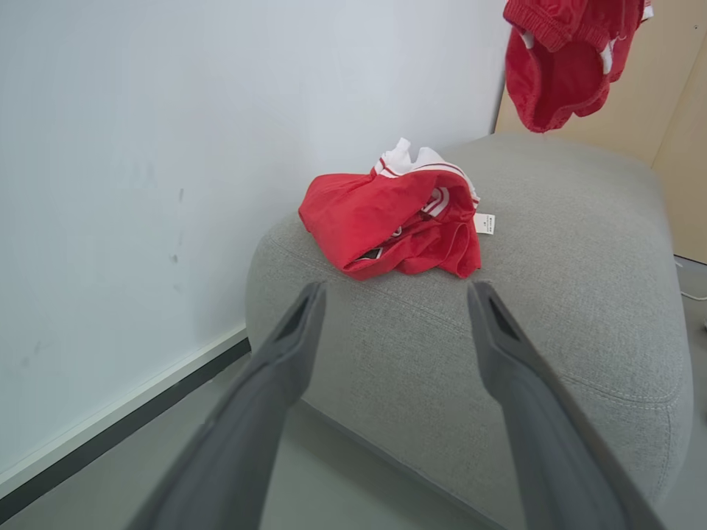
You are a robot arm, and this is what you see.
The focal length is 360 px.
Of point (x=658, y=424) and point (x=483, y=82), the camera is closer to point (x=658, y=424).
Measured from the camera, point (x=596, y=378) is two hundred eighty-eight millimetres away.
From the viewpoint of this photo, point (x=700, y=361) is seven hundred fourteen millimetres away.
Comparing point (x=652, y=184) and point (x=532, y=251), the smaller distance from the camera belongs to point (x=532, y=251).
